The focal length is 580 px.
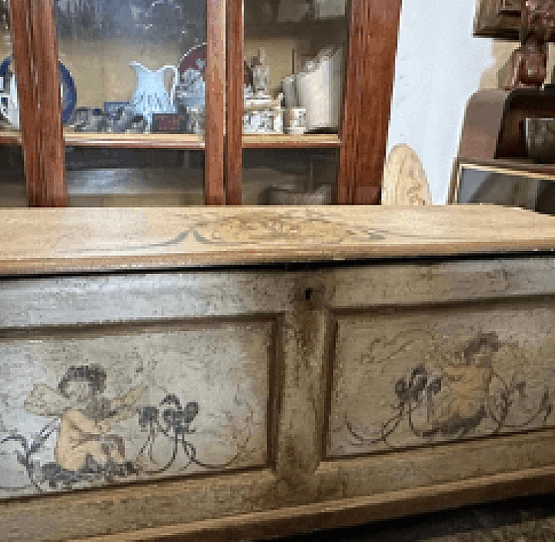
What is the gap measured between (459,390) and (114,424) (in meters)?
0.81

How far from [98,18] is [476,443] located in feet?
6.09

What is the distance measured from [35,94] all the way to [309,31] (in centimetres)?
110

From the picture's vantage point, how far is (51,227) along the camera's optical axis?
132cm

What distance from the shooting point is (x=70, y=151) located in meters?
2.11

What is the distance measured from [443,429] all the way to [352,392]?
0.94 ft

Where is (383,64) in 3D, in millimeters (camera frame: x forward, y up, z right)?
(2468, 806, 413)

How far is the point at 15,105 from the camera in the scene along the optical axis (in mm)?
2036

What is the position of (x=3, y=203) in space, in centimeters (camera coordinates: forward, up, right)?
(210, 24, -101)

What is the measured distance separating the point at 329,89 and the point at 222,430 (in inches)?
66.4

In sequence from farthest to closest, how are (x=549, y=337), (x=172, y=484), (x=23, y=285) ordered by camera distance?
(x=549, y=337), (x=172, y=484), (x=23, y=285)

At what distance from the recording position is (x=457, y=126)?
3012 mm

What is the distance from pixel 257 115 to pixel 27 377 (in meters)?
1.60

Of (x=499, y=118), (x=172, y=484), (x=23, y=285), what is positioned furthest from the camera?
(x=499, y=118)

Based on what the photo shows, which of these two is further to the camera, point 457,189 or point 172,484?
point 457,189

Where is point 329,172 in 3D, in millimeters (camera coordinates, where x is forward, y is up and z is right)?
(2514, 397, 211)

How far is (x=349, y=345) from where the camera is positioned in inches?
49.5

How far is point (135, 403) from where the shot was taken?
1.14 metres

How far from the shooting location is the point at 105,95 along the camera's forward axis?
2.24m

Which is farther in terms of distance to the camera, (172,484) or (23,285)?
(172,484)

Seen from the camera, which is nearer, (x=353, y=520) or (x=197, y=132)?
(x=353, y=520)

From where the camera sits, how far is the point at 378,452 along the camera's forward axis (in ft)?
4.46

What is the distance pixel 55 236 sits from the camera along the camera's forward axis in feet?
3.99
